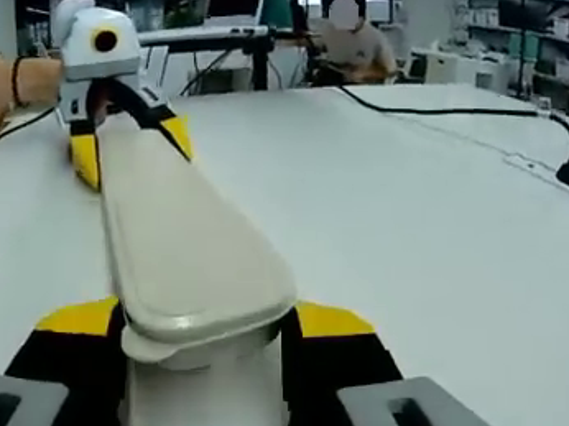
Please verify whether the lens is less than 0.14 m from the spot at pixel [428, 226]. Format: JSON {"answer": false}
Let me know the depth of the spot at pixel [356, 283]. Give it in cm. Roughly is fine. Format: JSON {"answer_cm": 18}
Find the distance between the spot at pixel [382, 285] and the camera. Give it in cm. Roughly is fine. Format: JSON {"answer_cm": 18}
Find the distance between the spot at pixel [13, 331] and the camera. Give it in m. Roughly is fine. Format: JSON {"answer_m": 0.12}
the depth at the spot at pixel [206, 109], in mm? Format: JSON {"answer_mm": 499}
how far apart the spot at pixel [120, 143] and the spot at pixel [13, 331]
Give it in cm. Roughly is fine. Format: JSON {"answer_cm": 15}
